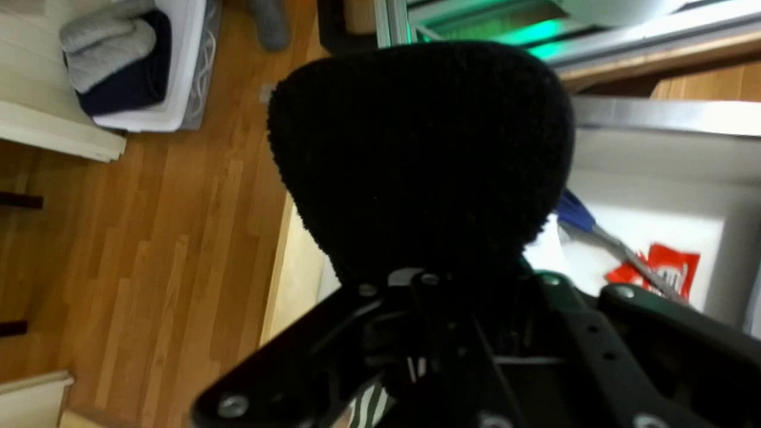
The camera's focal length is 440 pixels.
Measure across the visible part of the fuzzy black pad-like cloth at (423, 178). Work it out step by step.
Real span ≈ 6.3 cm
Edge pixels: (417, 45), (428, 267)
Apparent span = √((428 − 417)² + (267 − 45)²) = 222 px
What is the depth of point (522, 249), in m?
0.125
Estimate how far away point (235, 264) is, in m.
1.495
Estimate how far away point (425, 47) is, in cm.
10.1
